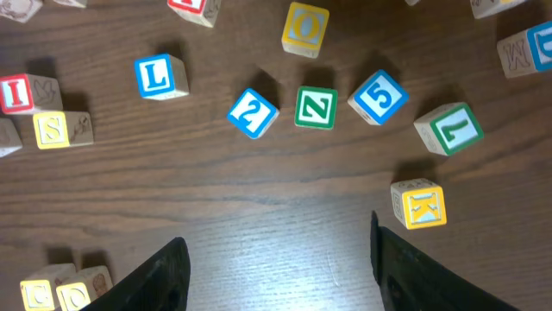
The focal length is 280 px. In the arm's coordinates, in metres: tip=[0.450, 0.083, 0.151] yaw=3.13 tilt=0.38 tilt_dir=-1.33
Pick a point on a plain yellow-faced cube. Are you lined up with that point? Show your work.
Plain yellow-faced cube: at (39, 285)
Going straight down, the gripper lands at: (291, 183)
Gap right in the image ≈ -0.231 m
Gap up in the image ≈ -0.097 m
Image right, in the arm's axes = (cos(yaw), sin(yaw)) = (cos(3.13), sin(3.13)) = (-1.000, 0.012)
Image up, in the arm's axes = (-sin(yaw), cos(yaw)) = (-0.012, -1.000)
Move = gap right * image right + gap up * image up = -0.231 * (-1.000, 0.012) + (-0.097) * (-0.012, -1.000) = (0.232, 0.094) m
New position = tip + move = (0.450, 0.083) + (0.232, 0.094) = (0.682, 0.177) m
Length of the move = sqrt(0.232^2 + 0.094^2) = 0.250 m
Lined up (within 0.02 m)? 0.250 >= 0.02, so no
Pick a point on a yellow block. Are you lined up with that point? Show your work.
Yellow block: at (50, 122)
Going straight down, the gripper lands at: (291, 183)
Gap right in the image ≈ -0.205 m
Gap up in the image ≈ 0.053 m
Image right, in the arm's axes = (cos(yaw), sin(yaw)) = (cos(3.13), sin(3.13)) = (-1.000, 0.012)
Image up, in the arm's axes = (-sin(yaw), cos(yaw)) = (-0.012, -1.000)
Move = gap right * image right + gap up * image up = -0.205 * (-1.000, 0.012) + 0.053 * (-0.012, -1.000) = (0.204, -0.055) m
New position = tip + move = (0.450, 0.083) + (0.204, -0.055) = (0.654, 0.028) m
Length of the move = sqrt(0.204^2 + (-0.055)^2) = 0.211 m
Lined up (within 0.02 m)? 0.211 >= 0.02, so no
